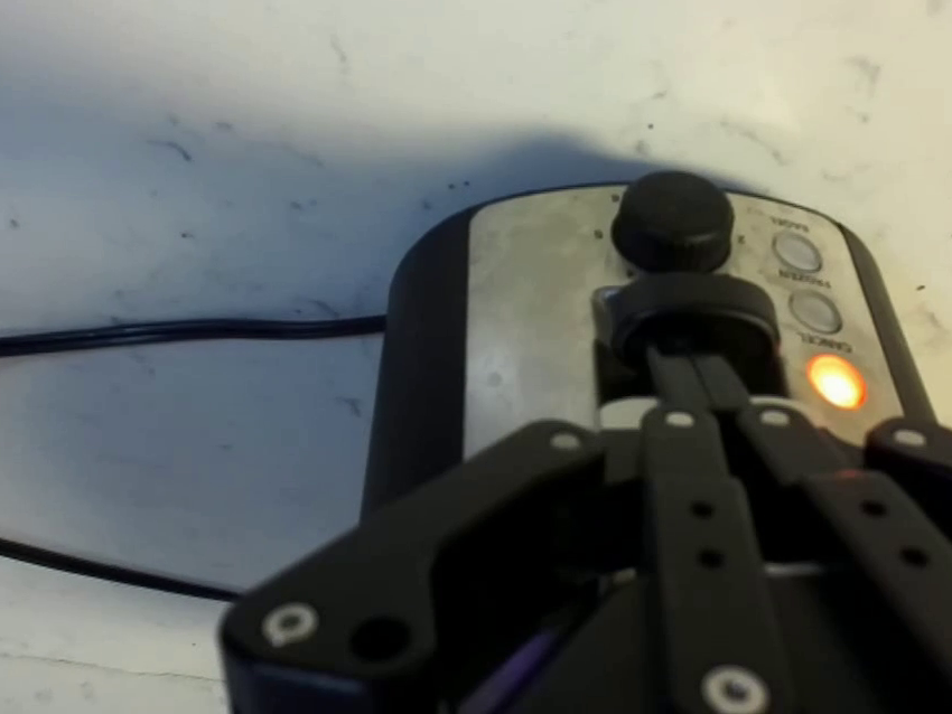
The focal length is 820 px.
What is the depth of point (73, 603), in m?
0.438
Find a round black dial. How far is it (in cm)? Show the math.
Pixel: (673, 221)
Edges: (613, 222), (734, 222)
Size in pixels = 734 − 613 = 121 px
Real size ≈ 2.8 cm
Depth = focal length × real size ÷ size in pixels = 820 × 2.8 ÷ 121 = 19.0 cm
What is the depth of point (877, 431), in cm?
12.3
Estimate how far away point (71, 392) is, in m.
0.310
